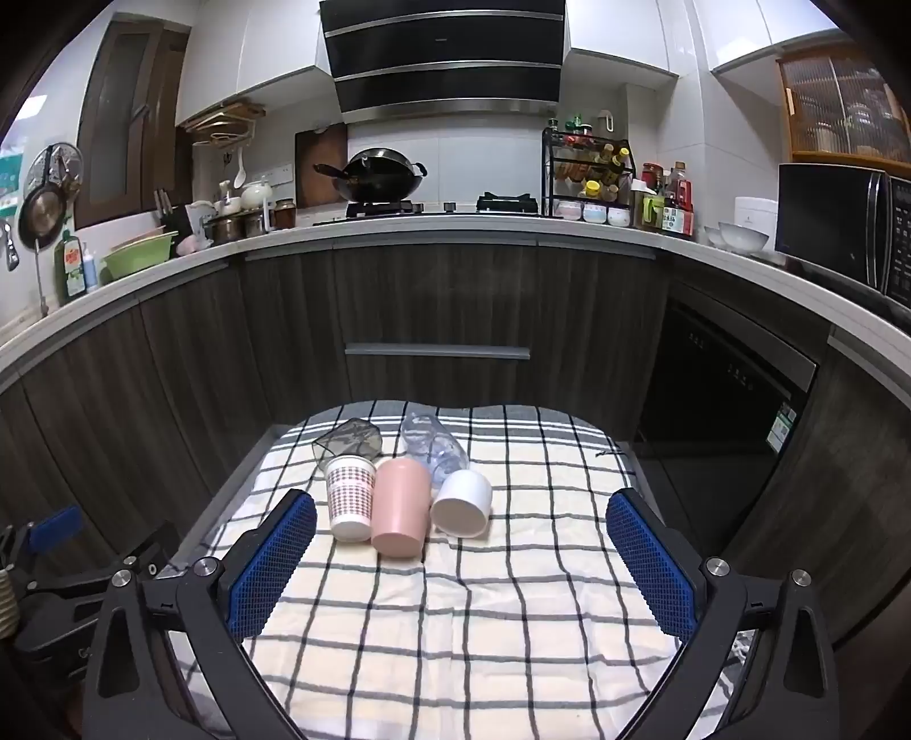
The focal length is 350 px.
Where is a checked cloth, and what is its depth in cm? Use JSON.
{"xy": [523, 630], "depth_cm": 29.1}
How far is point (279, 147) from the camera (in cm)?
121.0
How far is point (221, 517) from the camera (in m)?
0.943
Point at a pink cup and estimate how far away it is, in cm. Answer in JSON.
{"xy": [403, 481], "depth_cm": 40.2}
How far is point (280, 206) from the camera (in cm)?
124.0
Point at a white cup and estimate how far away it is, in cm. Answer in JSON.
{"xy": [460, 510], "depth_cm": 38.4}
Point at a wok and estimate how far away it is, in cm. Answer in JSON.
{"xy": [377, 176], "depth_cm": 97.1}
